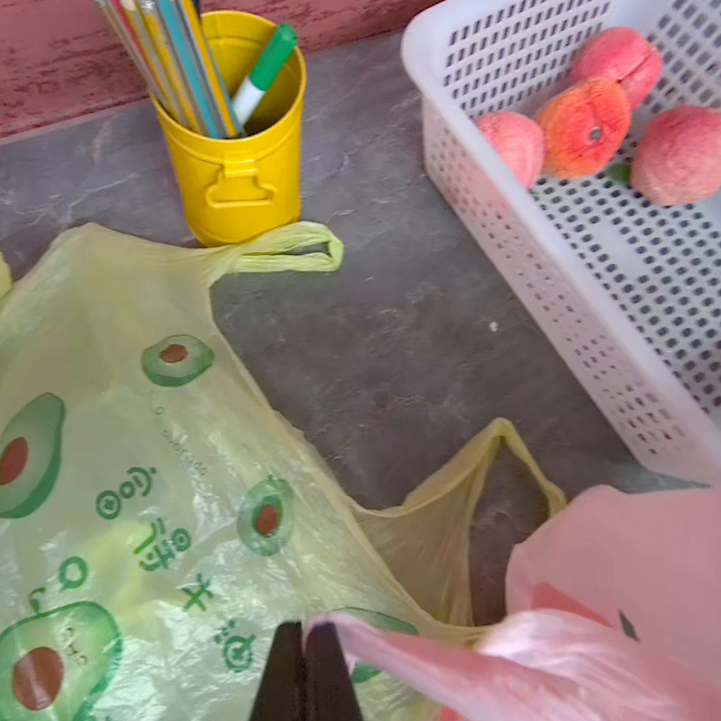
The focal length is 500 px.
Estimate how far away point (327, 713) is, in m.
0.071
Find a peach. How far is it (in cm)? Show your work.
Position in the image: (618, 56)
Edge pixels: (583, 47), (656, 80)
Apparent span = sqrt((656 - 583)^2 + (80 - 47)^2) = 80 px
Actual span ≈ 6.0 cm
Depth = focal length * actual span / apparent span = 500 * 6.0 / 80 = 37.5 cm
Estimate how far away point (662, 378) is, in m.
0.253
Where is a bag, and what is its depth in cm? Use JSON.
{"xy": [24, 564], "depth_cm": 26.0}
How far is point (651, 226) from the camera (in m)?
0.402
